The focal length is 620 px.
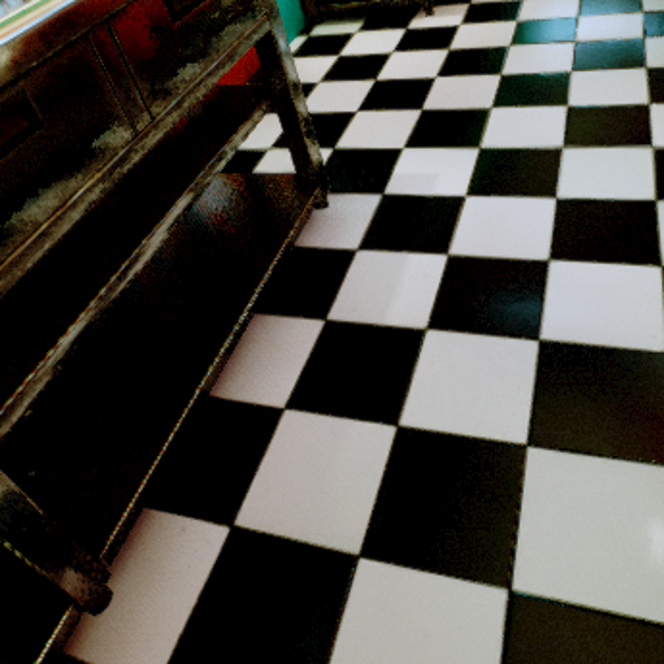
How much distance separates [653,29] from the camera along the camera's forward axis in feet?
9.11

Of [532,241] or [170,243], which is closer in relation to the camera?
[532,241]

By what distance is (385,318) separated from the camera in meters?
1.95

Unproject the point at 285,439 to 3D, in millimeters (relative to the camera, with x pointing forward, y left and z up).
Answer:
(1753, 114, -269)

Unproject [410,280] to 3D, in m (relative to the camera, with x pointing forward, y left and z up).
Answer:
(2.03, -0.27, 0.19)

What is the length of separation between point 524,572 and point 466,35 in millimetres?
2869

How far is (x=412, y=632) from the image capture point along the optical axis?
137 cm

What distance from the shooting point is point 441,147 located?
2.51m

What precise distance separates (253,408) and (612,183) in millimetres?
1463

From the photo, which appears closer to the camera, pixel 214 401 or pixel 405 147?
pixel 214 401

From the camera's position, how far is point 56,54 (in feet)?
3.83

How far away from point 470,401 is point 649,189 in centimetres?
107

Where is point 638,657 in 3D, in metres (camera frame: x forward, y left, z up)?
(1.24, -0.58, -0.59)

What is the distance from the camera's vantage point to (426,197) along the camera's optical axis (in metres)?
2.31

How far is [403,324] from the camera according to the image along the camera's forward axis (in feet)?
6.28

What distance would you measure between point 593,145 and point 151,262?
68.4 inches

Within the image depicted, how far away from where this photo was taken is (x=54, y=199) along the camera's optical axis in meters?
1.23

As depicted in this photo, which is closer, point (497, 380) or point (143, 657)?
point (143, 657)

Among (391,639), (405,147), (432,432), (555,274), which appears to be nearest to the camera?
(391,639)

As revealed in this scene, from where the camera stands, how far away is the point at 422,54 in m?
3.17

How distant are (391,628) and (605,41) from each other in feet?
9.18

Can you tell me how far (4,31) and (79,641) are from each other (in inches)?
50.6

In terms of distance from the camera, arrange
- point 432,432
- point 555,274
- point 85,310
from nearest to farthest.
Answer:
point 85,310 < point 432,432 < point 555,274
